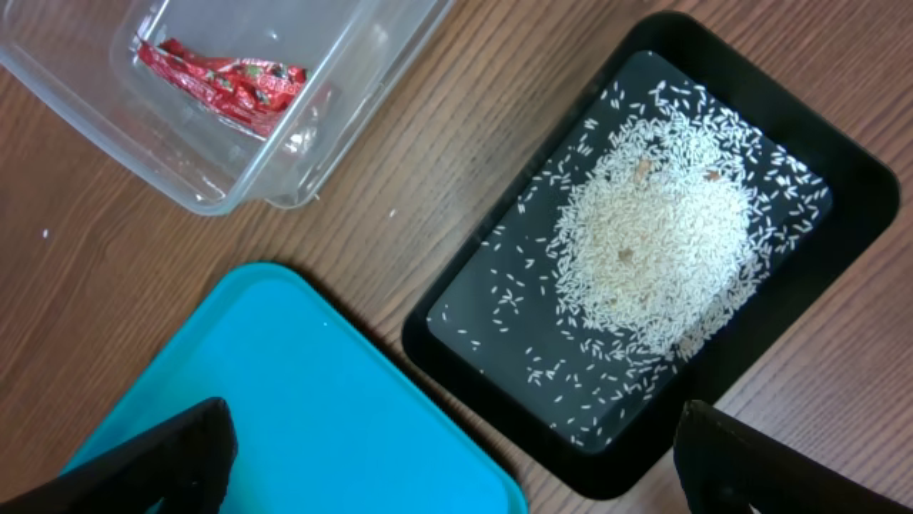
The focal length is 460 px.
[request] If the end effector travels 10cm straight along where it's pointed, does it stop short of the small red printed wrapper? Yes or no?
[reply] yes
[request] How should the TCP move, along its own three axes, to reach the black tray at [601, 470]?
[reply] 10.7cm to the right / 21.0cm down / 16.9cm forward
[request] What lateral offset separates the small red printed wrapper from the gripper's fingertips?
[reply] 14.5cm to the left
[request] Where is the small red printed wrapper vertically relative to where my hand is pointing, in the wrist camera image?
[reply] 4.4cm up
